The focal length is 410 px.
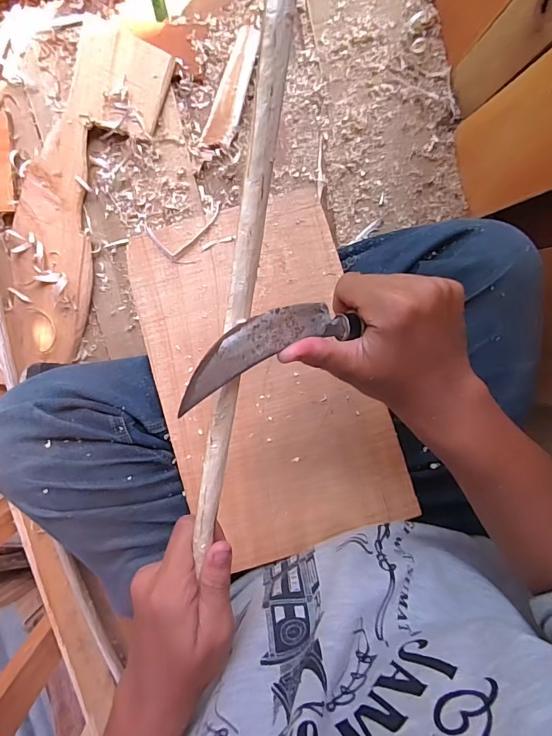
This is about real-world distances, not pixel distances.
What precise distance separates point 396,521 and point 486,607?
89 mm

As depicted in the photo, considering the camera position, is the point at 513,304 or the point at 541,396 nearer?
the point at 513,304

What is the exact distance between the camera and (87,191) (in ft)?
1.695

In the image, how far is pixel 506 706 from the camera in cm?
20.0

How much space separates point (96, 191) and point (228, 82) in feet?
0.696

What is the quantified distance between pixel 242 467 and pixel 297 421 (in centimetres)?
6.5

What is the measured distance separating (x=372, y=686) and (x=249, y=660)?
7.9 centimetres

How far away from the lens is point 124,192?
20.84 inches

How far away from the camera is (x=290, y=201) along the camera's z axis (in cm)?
40.7

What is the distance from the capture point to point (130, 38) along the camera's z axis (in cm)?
48.7

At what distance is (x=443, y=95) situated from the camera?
53.4 cm

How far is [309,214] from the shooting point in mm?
407

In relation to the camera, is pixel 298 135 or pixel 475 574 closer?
pixel 475 574

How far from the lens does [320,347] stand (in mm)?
233

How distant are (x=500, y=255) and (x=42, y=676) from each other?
741mm

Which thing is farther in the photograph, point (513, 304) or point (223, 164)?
point (223, 164)

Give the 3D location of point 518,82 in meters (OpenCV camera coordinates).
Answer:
(0.234, -0.279, 0.425)

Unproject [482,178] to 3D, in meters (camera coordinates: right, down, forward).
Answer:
(0.238, -0.220, 0.502)

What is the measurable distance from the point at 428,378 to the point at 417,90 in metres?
0.457

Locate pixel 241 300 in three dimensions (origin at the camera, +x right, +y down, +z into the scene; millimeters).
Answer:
(-18, -34, 209)

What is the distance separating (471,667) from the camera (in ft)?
0.745

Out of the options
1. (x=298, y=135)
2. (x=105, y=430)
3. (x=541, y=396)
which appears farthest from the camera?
(x=298, y=135)

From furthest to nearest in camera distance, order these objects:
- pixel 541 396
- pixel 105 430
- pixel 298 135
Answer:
pixel 298 135
pixel 541 396
pixel 105 430
